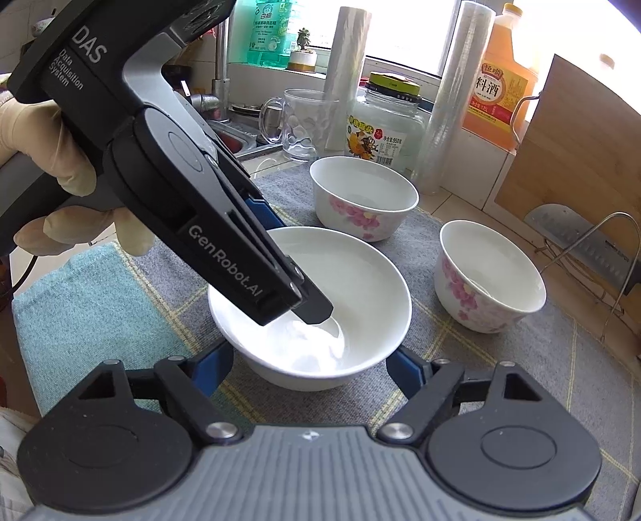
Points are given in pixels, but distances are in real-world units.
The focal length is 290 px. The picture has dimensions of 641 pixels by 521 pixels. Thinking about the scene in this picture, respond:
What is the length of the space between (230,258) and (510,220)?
46.2 cm

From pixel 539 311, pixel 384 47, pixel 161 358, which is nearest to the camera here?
pixel 161 358

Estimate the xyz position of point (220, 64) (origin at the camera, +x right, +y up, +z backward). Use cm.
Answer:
(-17.3, 40.9, -45.7)

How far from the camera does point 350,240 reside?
0.593 feet

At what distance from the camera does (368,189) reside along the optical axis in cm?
32.0

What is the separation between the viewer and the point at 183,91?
1.596 feet

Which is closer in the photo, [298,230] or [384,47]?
[298,230]

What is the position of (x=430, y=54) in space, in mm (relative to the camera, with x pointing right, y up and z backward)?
(249, 454, -454)

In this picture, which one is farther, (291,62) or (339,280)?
(291,62)

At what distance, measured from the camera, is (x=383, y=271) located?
16.8 cm

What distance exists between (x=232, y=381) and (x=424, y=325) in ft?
0.494

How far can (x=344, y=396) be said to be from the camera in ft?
0.574

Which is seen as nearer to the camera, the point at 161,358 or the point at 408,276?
the point at 161,358

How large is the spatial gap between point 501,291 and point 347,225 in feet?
0.540

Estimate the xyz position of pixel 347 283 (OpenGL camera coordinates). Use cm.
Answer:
(2.4, -0.5, -18.3)

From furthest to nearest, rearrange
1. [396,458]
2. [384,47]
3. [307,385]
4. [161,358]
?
[384,47] → [161,358] → [307,385] → [396,458]

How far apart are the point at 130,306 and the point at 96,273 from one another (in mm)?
55

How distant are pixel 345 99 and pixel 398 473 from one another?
0.467 m

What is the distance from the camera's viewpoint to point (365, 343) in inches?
6.28

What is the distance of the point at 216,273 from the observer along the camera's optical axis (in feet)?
0.292

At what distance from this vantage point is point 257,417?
15.6 cm

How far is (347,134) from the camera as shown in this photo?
0.398 meters

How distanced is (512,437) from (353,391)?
0.139m
